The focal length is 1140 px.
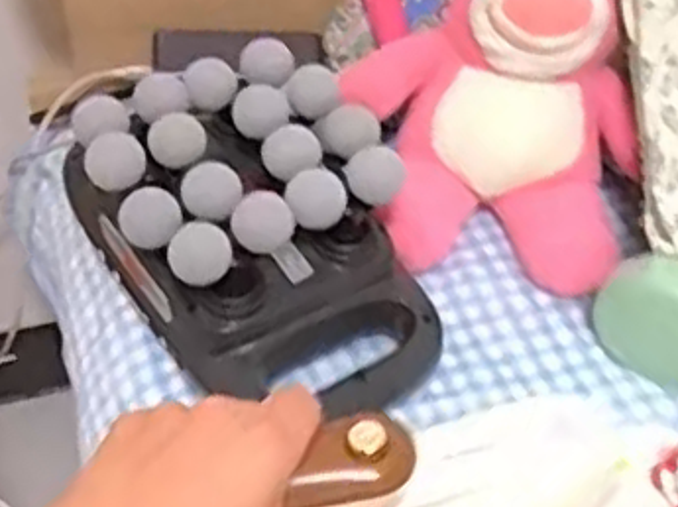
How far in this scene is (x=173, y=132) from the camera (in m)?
0.686

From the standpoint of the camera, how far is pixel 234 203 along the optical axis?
653mm

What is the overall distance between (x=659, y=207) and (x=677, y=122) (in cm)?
5.5

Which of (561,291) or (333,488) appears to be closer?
(333,488)

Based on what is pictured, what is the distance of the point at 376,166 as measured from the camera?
2.239 feet

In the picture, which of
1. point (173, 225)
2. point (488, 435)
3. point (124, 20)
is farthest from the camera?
point (124, 20)

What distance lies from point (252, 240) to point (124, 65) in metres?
0.308

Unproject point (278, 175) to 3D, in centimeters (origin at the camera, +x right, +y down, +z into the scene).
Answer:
(-3.7, -4.8, 69.7)

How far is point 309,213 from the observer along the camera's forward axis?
0.663 meters

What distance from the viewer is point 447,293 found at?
0.761 metres

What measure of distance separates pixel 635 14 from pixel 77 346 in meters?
0.427

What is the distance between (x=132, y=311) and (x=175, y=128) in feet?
0.427

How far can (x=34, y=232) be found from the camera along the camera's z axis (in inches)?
34.47

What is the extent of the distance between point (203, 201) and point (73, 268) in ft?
0.599

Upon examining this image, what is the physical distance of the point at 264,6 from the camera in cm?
88.3

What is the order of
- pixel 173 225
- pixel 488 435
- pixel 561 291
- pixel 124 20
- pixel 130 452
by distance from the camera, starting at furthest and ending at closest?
pixel 124 20 > pixel 561 291 > pixel 173 225 > pixel 488 435 > pixel 130 452

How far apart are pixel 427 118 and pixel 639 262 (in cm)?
17.4

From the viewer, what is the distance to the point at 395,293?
2.282 ft

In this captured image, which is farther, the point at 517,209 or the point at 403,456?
the point at 517,209

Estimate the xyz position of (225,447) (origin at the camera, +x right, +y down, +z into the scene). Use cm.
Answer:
(-4.1, 7.0, 41.1)

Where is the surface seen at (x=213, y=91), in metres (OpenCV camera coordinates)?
(-0.081, -0.105, 0.732)

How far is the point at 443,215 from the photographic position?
0.777m

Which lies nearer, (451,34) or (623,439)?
(623,439)
